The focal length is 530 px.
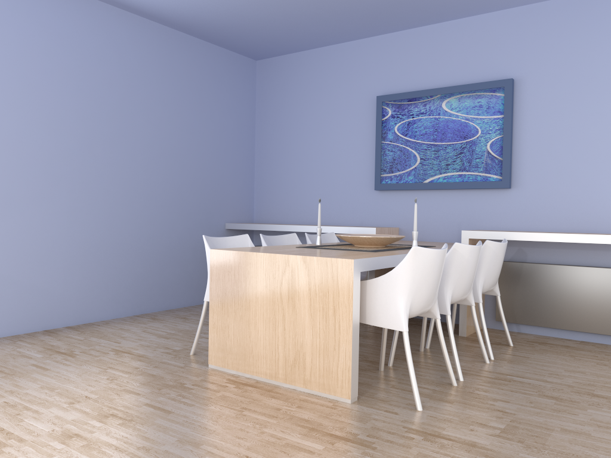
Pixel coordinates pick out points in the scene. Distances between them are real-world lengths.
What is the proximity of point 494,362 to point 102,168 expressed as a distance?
11.2ft

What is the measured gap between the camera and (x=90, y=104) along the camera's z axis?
4.39 metres

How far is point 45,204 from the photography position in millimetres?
4097

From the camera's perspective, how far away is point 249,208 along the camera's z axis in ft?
19.8

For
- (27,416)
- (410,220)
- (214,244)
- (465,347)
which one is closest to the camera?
(27,416)

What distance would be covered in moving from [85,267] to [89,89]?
4.84 feet

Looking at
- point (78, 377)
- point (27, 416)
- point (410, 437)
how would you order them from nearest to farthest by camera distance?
point (410, 437), point (27, 416), point (78, 377)

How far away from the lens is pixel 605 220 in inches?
158

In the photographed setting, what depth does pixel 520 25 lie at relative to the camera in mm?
4368

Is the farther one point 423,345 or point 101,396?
point 423,345

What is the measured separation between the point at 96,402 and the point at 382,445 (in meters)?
1.40

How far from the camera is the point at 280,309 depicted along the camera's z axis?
2.88 metres

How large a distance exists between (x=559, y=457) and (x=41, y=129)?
398 cm

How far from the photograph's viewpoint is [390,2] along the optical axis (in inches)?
171

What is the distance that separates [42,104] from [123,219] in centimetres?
114

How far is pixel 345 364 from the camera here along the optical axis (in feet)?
8.66

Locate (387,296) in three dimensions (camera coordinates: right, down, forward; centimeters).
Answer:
(41, 34, 268)

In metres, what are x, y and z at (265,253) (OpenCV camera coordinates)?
(-0.22, 0.13, 2.94)

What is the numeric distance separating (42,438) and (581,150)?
13.3ft

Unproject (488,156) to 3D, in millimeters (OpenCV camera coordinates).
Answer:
(1546, -611, 4458)

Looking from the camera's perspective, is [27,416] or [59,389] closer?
[27,416]

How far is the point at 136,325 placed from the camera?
4.38 metres
